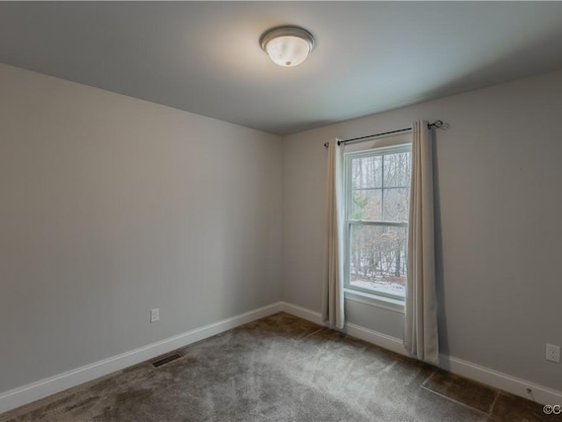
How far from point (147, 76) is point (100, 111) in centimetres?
57

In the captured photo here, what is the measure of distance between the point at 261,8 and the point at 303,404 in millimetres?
2475

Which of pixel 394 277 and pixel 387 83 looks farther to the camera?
pixel 394 277

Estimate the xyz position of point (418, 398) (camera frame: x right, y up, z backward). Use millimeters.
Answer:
(1015, -1383, -2111)

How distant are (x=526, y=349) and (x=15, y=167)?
12.9 feet

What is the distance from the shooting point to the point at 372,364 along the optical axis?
8.50 ft

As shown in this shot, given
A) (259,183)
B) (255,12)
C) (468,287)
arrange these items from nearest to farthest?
1. (255,12)
2. (468,287)
3. (259,183)

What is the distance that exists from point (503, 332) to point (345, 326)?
1472mm

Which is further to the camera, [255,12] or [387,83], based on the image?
[387,83]

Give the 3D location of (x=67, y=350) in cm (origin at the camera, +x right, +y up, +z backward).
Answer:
(-165, -108, -231)

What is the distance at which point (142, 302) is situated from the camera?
8.90ft

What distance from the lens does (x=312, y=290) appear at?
3603mm

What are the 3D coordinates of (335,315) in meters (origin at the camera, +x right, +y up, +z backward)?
(0.61, -1.16, -3.22)

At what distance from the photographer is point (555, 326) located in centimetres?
199

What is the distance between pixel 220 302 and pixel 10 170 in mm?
2172

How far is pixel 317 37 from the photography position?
1.68 m

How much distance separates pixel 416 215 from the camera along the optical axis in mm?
2547

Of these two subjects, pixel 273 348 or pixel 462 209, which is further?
pixel 273 348

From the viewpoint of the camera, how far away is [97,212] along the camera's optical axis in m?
2.45

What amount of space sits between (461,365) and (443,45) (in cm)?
245

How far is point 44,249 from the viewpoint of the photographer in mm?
2211

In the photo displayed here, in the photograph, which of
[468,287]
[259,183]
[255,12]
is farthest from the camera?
[259,183]

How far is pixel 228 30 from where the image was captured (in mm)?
1633
